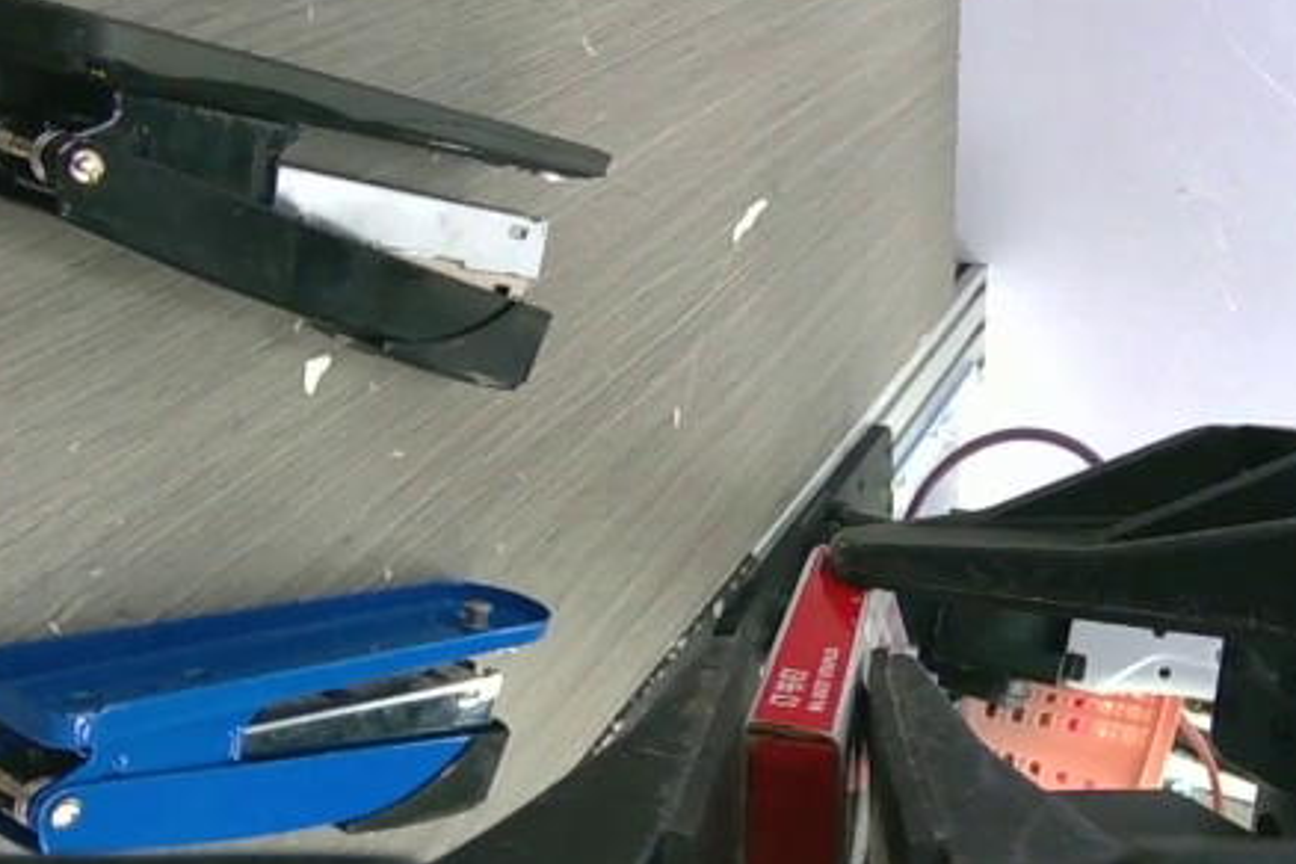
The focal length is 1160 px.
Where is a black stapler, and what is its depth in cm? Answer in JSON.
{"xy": [140, 131], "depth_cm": 20.1}
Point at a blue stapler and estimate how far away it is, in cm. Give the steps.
Location: (250, 723)
Edges: (242, 613), (273, 833)
Apparent span = √((273 - 242)² + (833 - 613)²) = 222 px
True span ≈ 5.1 cm
Distance = focal length × true span / apparent span = 1160 × 5.1 / 222 = 26.6 cm
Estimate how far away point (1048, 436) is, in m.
0.863
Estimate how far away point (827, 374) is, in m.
0.590
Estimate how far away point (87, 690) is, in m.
0.215
